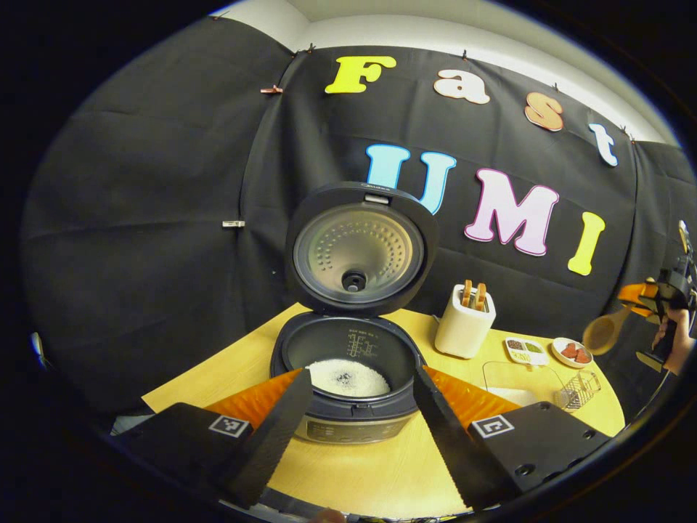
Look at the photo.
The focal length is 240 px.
The spot at pixel (543, 194) sits 60.2 cm from the camera.
The scene depth at the spot at pixel (321, 312) is 41.2 cm.
Of the spot at pixel (202, 298) and the spot at pixel (319, 399), the one with the larger depth is the spot at pixel (202, 298).
Between the spot at pixel (244, 249) and the spot at pixel (316, 332), the lens is nearest to the spot at pixel (316, 332).
Relative to the camera, the spot at pixel (378, 298) sits at a depth of 40.8 cm.
